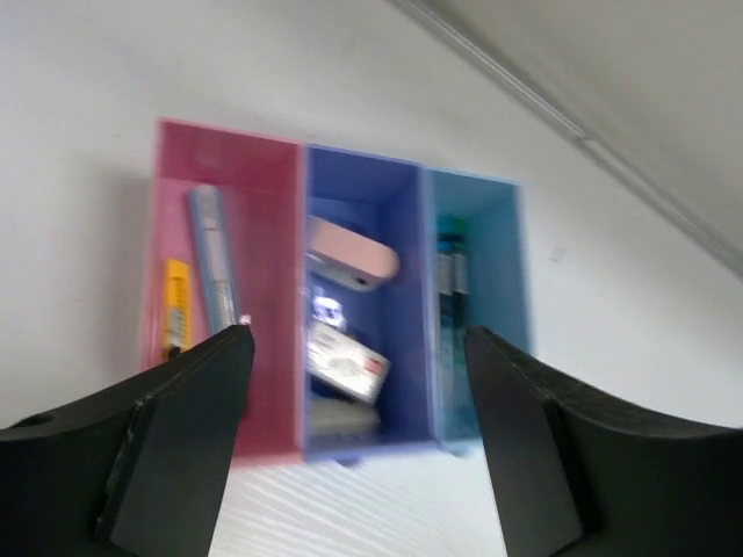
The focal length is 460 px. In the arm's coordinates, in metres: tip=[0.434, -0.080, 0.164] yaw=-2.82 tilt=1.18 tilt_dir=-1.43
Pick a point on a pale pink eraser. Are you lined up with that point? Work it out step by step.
Pale pink eraser: pixel (351, 254)
Going straight down, the gripper lands at: (294, 358)
Offset right in the image ≈ 0.039 m
Offset up in the image ≈ 0.066 m
Image right, in the arm's axes = (cos(yaw), sin(yaw)) = (cos(-2.82), sin(-2.82)) = (-0.949, -0.316)
Image up, in the arm's axes = (-sin(yaw), cos(yaw)) = (0.316, -0.949)
Move = offset right × image right + offset up × image up = 0.039 × (-0.949, -0.316) + 0.066 × (0.316, -0.949) = (-0.016, -0.075) m
Target = tip + move = (0.434, -0.080) + (-0.016, -0.075) = (0.418, -0.155) m
Distance to move = √((-0.016)² + (-0.075)²) = 0.077 m
Lined up (within 0.02 m)? 0.077 ≥ 0.02, so no
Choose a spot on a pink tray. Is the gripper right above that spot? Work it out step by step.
Pink tray: pixel (261, 400)
Going straight down, the gripper lands at: (294, 358)
Offset right in the image ≈ -0.005 m
Offset up in the image ≈ -0.021 m
Image right, in the arm's axes = (cos(yaw), sin(yaw)) = (cos(-2.82), sin(-2.82)) = (-0.949, -0.316)
Image up, in the arm's axes = (-sin(yaw), cos(yaw)) = (0.316, -0.949)
Move = offset right × image right + offset up × image up = -0.005 × (-0.949, -0.316) + (-0.021) × (0.316, -0.949) = (-0.002, 0.022) m
Target = tip + move = (0.434, -0.080) + (-0.002, 0.022) = (0.432, -0.058) m
Distance to move = √((-0.002)² + 0.022²) = 0.022 m
Lined up (within 0.02 m)? 0.022 ≥ 0.02, so no
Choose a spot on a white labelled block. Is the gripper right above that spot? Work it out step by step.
White labelled block: pixel (346, 359)
Going straight down, the gripper lands at: (294, 358)
Offset right in the image ≈ 0.040 m
Offset up in the image ≈ 0.003 m
Image right, in the arm's axes = (cos(yaw), sin(yaw)) = (cos(-2.82), sin(-2.82)) = (-0.949, -0.316)
Image up, in the arm's axes = (-sin(yaw), cos(yaw)) = (0.316, -0.949)
Move = offset right × image right + offset up × image up = 0.040 × (-0.949, -0.316) + 0.003 × (0.316, -0.949) = (-0.037, -0.015) m
Target = tip + move = (0.434, -0.080) + (-0.037, -0.015) = (0.397, -0.095) m
Distance to move = √((-0.037)² + (-0.015)²) = 0.040 m
Lined up (within 0.02 m)? 0.040 ≥ 0.02, so no
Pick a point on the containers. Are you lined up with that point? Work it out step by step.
Containers: pixel (285, 232)
Going straight down, the gripper lands at: (294, 358)
Offset right in the image ≈ -0.001 m
Offset up in the image ≈ 0.076 m
Image right, in the arm's axes = (cos(yaw), sin(yaw)) = (cos(-2.82), sin(-2.82)) = (-0.949, -0.316)
Image up, in the arm's axes = (-sin(yaw), cos(yaw)) = (0.316, -0.949)
Move = offset right × image right + offset up × image up = -0.001 × (-0.949, -0.316) + 0.076 × (0.316, -0.949) = (0.025, -0.072) m
Target = tip + move = (0.434, -0.080) + (0.025, -0.072) = (0.459, -0.152) m
Distance to move = √(0.025² + (-0.072)²) = 0.076 m
Lined up (within 0.02 m)? 0.076 ≥ 0.02, so no
